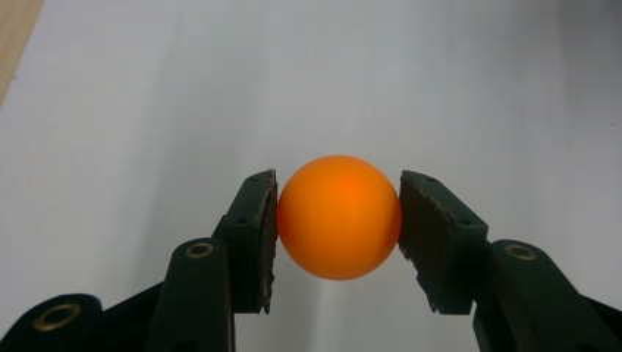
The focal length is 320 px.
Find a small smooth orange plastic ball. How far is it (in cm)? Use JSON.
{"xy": [338, 209], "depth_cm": 7.7}
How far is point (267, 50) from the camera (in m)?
0.211
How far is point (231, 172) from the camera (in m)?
0.189
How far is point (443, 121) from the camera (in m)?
0.191
